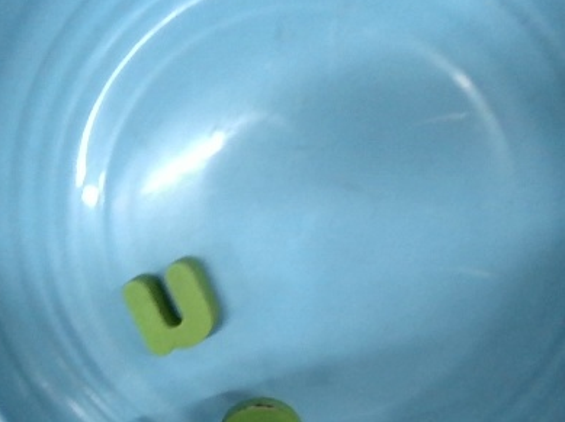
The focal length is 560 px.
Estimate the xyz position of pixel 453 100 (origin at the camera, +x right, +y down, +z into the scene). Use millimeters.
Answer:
(45, -29, 152)

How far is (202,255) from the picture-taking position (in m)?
0.164

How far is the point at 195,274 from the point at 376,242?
2.04 inches

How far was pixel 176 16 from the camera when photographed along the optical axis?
0.508 feet

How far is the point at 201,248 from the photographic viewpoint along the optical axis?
0.163 metres

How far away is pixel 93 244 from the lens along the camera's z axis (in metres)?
0.166

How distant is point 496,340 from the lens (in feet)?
0.517

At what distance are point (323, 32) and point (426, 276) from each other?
0.072 metres

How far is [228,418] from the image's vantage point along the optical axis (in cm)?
14.3

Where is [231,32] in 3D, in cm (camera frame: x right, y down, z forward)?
(-1.4, -4.7, 15.5)

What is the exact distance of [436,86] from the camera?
0.498 ft

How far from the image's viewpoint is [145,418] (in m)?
0.170

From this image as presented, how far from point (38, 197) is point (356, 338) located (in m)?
0.100

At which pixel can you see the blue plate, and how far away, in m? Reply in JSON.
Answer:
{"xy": [507, 203], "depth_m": 0.154}

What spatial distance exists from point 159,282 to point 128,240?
0.050ft
